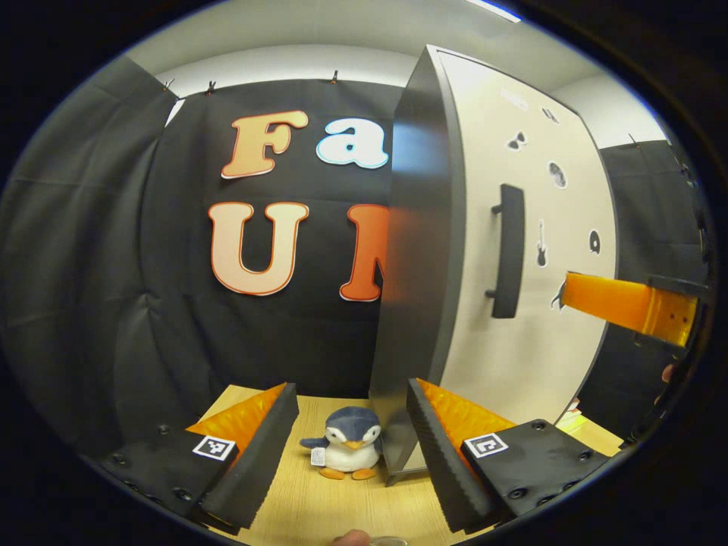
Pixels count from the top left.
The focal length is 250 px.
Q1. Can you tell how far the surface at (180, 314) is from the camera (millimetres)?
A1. 680 mm.

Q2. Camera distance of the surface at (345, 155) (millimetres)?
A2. 720 mm.

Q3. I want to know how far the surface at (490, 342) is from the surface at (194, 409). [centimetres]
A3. 105.9 cm.

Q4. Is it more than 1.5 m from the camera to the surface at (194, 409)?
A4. Nope.

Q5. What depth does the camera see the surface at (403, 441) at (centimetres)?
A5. 26.7 cm.

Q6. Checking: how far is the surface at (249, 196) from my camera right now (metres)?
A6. 0.671 m.

